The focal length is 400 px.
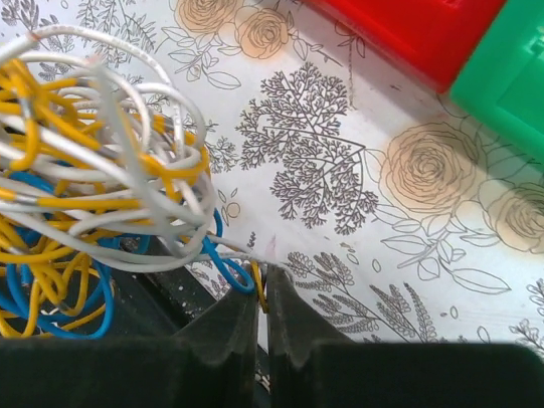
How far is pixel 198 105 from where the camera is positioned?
0.208 meters

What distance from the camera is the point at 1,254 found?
0.101 metres

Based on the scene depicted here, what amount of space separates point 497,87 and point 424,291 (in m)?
0.079

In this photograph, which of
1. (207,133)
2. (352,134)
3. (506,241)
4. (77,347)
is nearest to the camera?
(77,347)

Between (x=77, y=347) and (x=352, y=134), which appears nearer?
(x=77, y=347)

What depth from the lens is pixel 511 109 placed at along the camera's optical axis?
0.125 meters

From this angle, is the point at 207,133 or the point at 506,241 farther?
the point at 207,133

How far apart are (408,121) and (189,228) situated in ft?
0.373

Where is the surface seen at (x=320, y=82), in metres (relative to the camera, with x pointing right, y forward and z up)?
(0.022, 0.187, 0.056)

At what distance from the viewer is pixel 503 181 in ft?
0.510

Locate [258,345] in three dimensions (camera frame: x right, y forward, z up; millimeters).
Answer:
(-6, 179, -65)

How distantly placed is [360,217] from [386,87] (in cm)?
5.9

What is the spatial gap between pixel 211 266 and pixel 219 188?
0.039 metres

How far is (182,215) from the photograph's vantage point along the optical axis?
98 mm

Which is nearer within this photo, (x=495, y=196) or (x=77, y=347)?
(x=77, y=347)

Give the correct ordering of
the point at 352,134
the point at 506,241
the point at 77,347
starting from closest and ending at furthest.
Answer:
1. the point at 77,347
2. the point at 506,241
3. the point at 352,134

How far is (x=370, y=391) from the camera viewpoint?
3.1 centimetres

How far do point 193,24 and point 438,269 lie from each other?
6.92 inches

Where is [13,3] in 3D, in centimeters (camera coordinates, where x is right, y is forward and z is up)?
(-17.7, 27.2, 13.7)

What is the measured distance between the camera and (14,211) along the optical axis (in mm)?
88

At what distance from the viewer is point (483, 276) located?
15.2cm

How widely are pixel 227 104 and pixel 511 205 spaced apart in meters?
0.135

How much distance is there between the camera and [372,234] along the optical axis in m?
0.169
